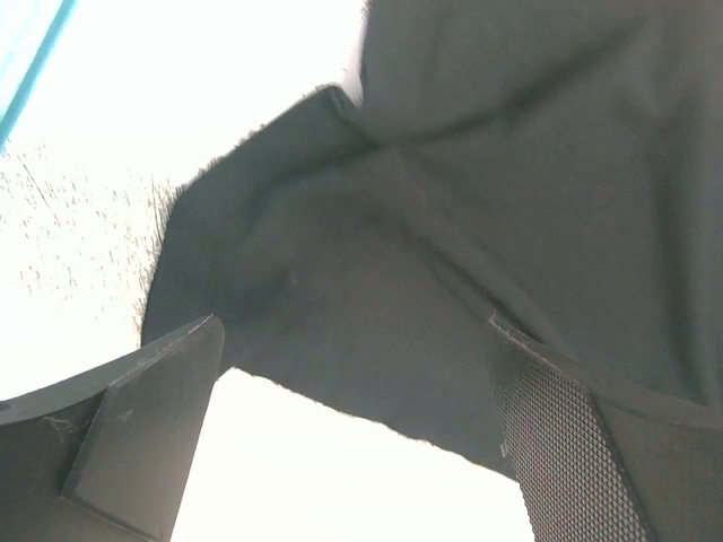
<question>I want to know how far the point at (x=284, y=306) is from the camera.</question>
<answer>0.224 meters</answer>
<question>Quick one: how much further out is the point at (x=572, y=107) than the point at (x=128, y=176)?</question>
<answer>0.043 meters</answer>
<question>Is the distance from the camera to the point at (x=156, y=263) smaller than the distance from the camera to the point at (x=470, y=242)?</question>
<answer>Yes</answer>
<question>Say the depth of the point at (x=707, y=204).</question>
<answer>0.277 meters</answer>
